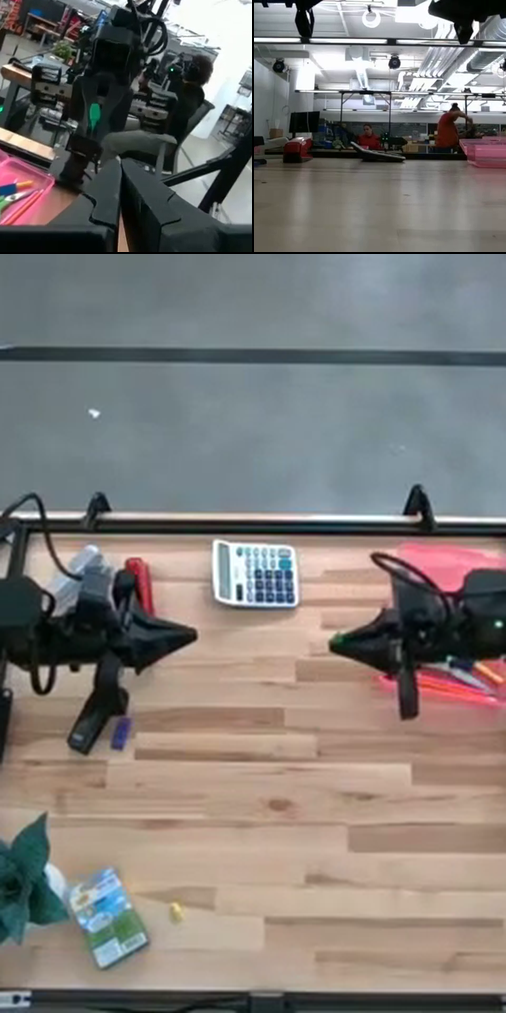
Taking depth into account, pixel [11, 146] and pixel [108, 191] are 708 mm apart.
Pixel [108, 191] appears at a camera distance of 75 mm.
Of pixel [100, 108] and pixel [8, 118], the camera is farther from pixel [8, 118].
